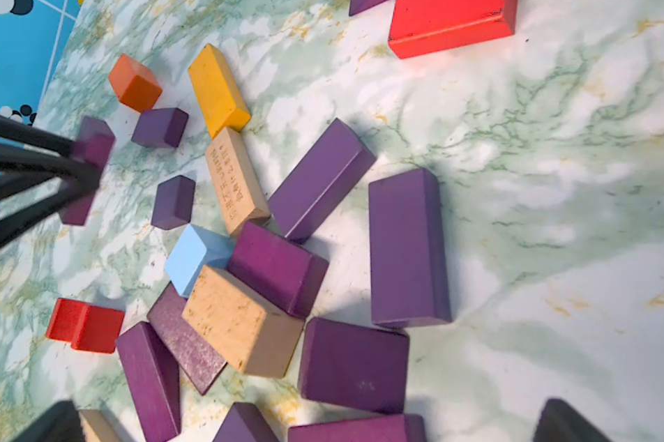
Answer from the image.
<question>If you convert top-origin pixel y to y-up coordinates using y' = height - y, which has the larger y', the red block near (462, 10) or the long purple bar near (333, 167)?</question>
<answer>The red block</answer>
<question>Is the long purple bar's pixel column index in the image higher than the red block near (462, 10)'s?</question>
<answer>No</answer>
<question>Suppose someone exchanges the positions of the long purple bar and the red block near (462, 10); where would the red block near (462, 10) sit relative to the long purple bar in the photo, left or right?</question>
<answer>Left</answer>
